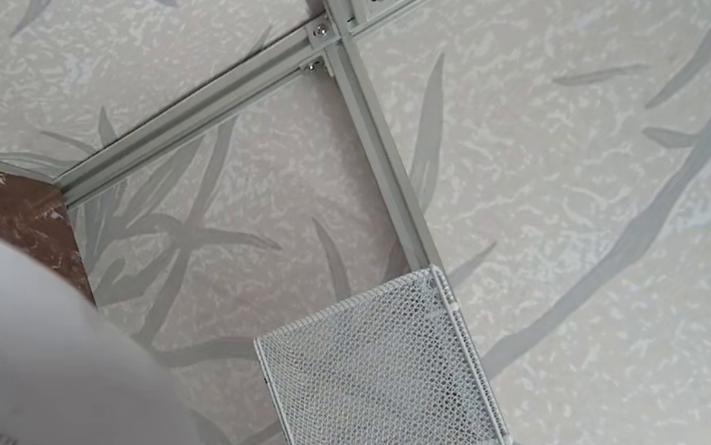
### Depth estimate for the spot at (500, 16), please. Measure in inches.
Roughly 25.7 inches.

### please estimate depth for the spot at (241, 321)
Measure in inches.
Roughly 25.7 inches.

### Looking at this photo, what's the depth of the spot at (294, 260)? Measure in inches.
Roughly 25.7 inches.

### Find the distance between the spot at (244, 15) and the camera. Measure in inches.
Roughly 23.0 inches.

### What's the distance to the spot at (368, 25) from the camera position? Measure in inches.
Roughly 25.5 inches.

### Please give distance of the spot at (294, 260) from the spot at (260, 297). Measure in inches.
Roughly 2.2 inches.

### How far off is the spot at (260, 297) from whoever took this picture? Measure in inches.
Roughly 25.7 inches.

